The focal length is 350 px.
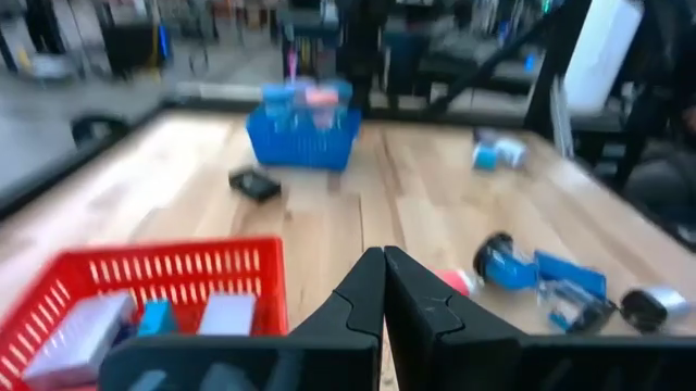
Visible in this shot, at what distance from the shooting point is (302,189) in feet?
1.468

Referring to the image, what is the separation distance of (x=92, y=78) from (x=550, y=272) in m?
4.658

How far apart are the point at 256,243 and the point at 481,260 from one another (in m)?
0.193

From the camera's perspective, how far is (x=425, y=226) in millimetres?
396

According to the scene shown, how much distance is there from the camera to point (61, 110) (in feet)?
9.512

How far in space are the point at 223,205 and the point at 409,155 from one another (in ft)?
0.971

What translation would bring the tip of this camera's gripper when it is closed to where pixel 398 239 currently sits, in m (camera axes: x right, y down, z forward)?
(0.040, 0.024, 0.261)

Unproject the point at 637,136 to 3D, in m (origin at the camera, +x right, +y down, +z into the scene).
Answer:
(0.579, -0.126, 0.703)

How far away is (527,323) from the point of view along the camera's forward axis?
0.933ft

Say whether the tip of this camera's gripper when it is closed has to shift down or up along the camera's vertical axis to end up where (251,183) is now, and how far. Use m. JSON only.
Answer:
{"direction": "up", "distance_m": 0.038}

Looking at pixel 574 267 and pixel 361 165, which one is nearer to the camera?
pixel 574 267

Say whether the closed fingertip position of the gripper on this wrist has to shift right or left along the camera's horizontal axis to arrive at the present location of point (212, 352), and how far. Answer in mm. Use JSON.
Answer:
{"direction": "left", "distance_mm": 24}

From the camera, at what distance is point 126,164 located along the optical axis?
472 mm

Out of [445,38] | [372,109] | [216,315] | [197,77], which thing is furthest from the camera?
[197,77]

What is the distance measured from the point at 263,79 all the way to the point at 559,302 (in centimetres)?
387.3

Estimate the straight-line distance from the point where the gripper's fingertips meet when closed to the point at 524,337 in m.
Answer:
0.074

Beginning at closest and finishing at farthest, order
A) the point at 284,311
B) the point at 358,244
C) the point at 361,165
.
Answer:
1. the point at 284,311
2. the point at 358,244
3. the point at 361,165

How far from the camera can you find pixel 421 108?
0.697 meters

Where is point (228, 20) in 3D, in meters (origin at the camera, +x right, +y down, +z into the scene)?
(-1.726, -2.526, 4.933)

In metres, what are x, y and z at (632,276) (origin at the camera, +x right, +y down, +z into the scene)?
(0.277, 0.077, 0.343)

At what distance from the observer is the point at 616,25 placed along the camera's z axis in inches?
122.74

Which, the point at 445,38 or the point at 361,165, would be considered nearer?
the point at 361,165

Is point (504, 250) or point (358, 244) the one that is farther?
point (358, 244)

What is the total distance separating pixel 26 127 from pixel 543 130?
3.360 m

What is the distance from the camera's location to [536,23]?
0.605 m

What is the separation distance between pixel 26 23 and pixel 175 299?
4.602 metres

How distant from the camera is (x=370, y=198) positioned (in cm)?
44.0
